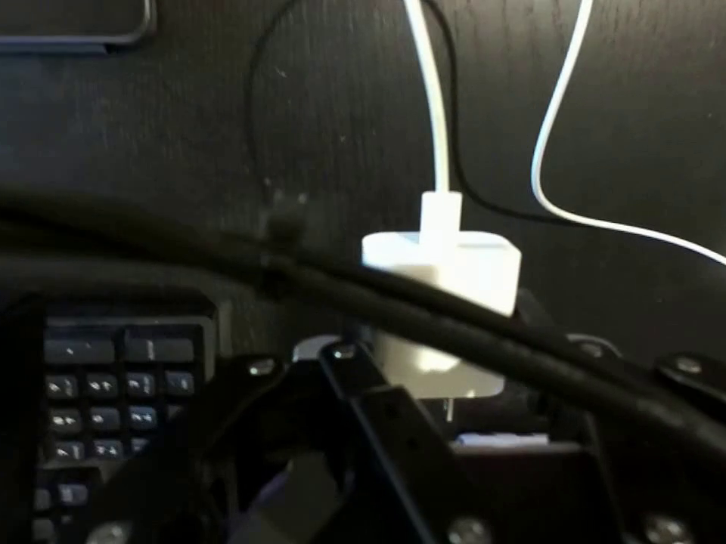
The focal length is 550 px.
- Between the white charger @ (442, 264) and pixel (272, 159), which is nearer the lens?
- the white charger @ (442, 264)
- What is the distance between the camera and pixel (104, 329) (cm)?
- 26.0 cm
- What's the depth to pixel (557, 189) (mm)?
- 289 mm
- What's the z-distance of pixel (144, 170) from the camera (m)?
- 0.274 m
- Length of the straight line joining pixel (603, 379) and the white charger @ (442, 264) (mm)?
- 49 mm
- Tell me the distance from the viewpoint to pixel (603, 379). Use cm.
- 11.4 cm
